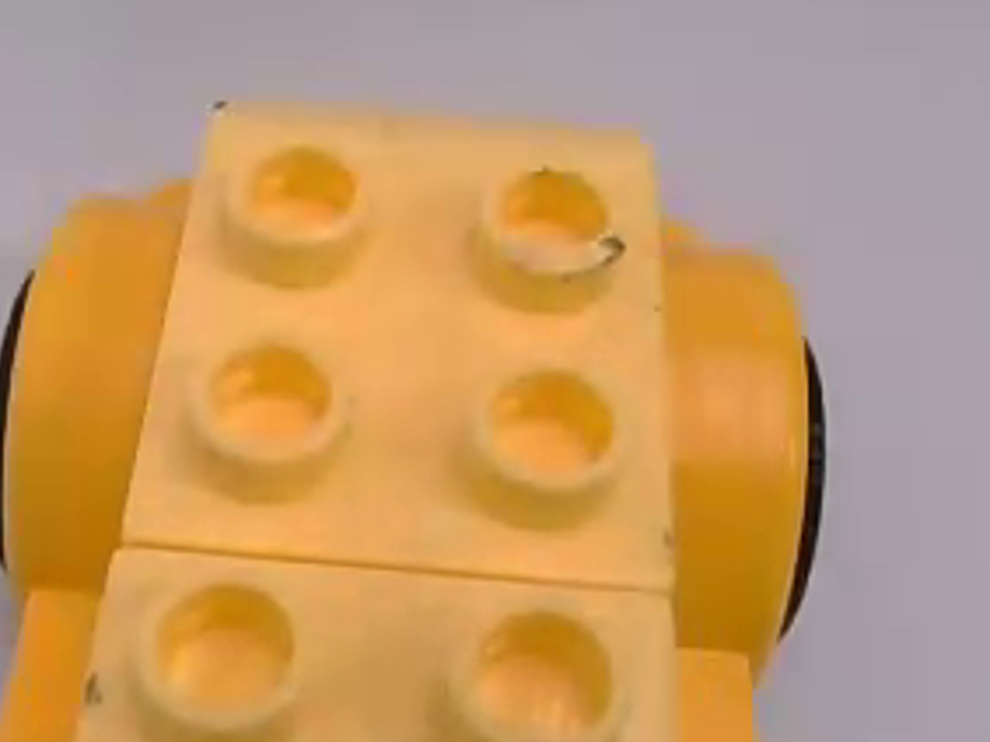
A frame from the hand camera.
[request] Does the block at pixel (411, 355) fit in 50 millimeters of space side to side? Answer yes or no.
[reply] Yes
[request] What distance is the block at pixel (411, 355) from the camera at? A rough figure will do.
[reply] Around 83 millimeters.
